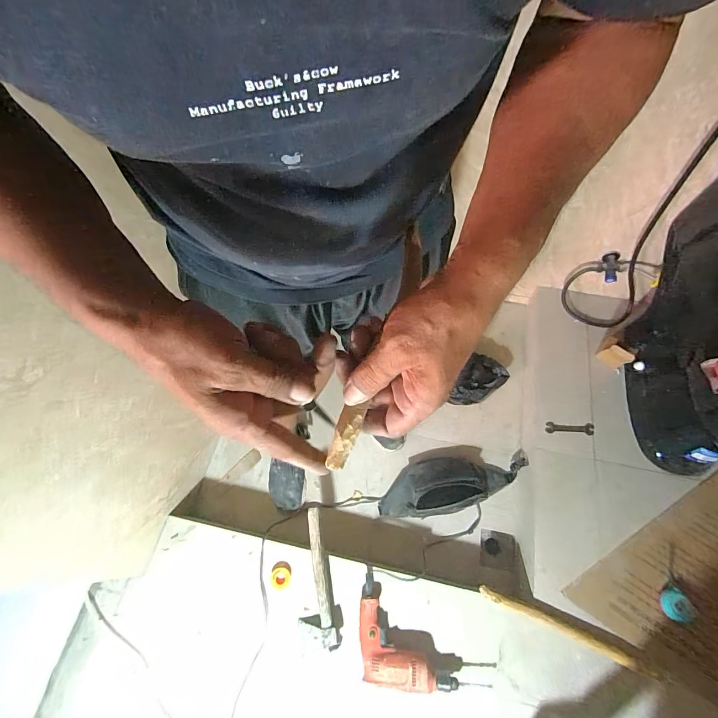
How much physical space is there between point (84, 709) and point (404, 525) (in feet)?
2.802

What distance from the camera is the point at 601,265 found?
1.127 metres

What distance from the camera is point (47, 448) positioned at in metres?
0.607

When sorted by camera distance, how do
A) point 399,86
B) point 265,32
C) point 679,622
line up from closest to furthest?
1. point 265,32
2. point 399,86
3. point 679,622

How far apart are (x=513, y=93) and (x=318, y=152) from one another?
0.168 metres

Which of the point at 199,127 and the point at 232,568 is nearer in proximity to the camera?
the point at 199,127

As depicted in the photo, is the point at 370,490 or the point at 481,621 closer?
the point at 481,621

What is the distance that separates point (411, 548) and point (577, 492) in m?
0.494

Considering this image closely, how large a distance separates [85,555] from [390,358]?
85.4cm

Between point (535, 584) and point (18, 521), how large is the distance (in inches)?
43.11

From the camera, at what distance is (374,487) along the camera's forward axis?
1131mm

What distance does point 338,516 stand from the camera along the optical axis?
1.090m

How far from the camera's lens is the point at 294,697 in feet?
2.677

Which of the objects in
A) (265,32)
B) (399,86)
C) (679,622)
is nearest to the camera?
(265,32)

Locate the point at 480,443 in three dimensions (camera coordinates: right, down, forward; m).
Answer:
(0.400, 0.278, 1.184)

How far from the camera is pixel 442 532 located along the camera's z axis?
1069 millimetres

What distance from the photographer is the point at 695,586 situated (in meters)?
0.895

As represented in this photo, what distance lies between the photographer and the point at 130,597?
2.917 feet

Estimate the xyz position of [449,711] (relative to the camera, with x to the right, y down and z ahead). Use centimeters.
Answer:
(20.2, 78.1, 79.1)

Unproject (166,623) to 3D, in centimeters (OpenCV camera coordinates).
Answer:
(-46.2, 63.7, 86.0)

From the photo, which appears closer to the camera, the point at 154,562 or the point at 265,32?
the point at 265,32

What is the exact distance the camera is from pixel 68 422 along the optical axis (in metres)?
0.643

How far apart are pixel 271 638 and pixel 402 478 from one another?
0.531 metres
